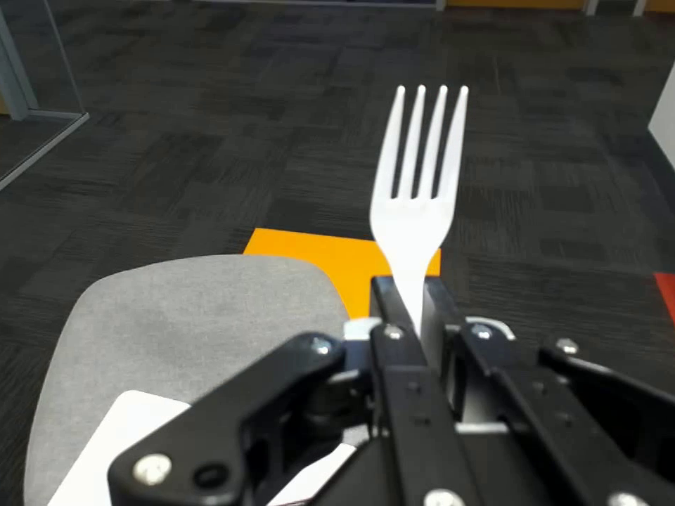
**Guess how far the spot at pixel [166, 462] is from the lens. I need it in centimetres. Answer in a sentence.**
The camera is separated from the spot at pixel [166, 462] by 8.4 centimetres.

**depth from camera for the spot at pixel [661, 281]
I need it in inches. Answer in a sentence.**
The camera is separated from the spot at pixel [661, 281] by 57.2 inches.

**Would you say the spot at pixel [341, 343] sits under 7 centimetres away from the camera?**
no

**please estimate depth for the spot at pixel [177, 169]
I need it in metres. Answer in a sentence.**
The z-distance from the camera to the spot at pixel [177, 169] is 1.860 metres.

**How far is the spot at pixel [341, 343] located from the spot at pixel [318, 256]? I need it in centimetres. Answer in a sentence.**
The distance from the spot at pixel [341, 343] to the spot at pixel [318, 256] is 138.2 centimetres.

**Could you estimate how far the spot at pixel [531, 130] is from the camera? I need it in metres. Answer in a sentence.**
From the lens, the spot at pixel [531, 130] is about 2.105 metres away.

